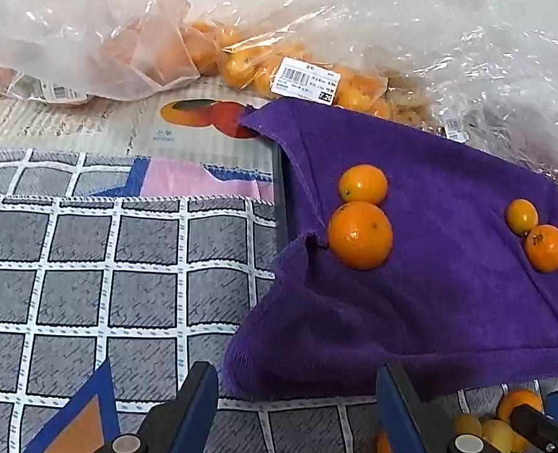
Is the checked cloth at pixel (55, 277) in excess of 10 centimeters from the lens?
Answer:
Yes.
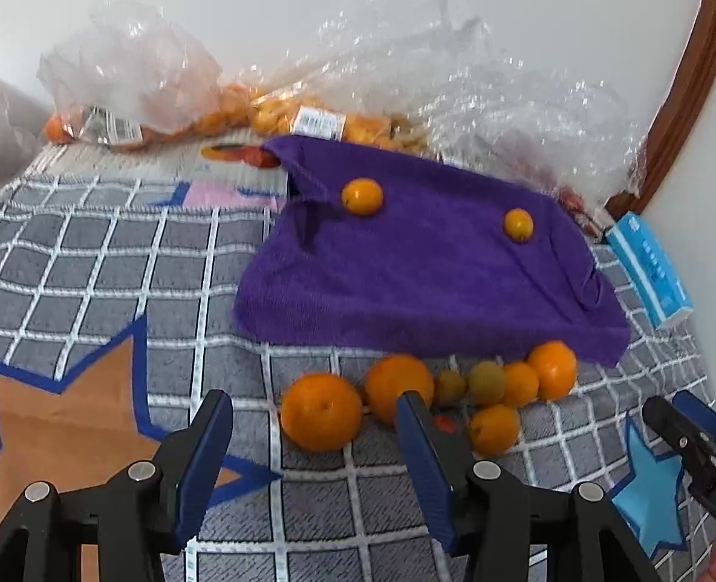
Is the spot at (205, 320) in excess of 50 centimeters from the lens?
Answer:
No.
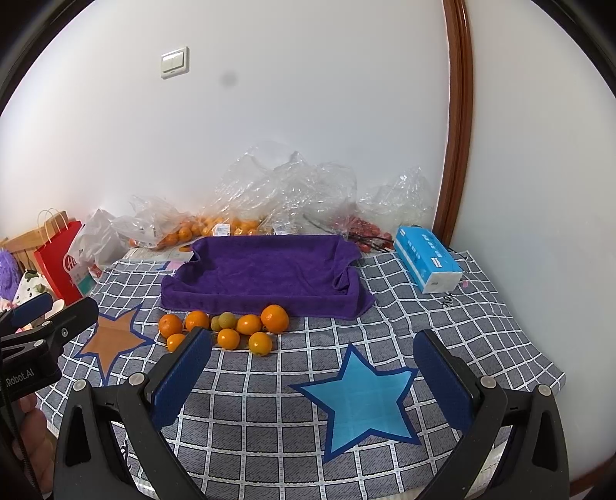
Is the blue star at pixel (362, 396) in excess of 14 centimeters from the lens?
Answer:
Yes.
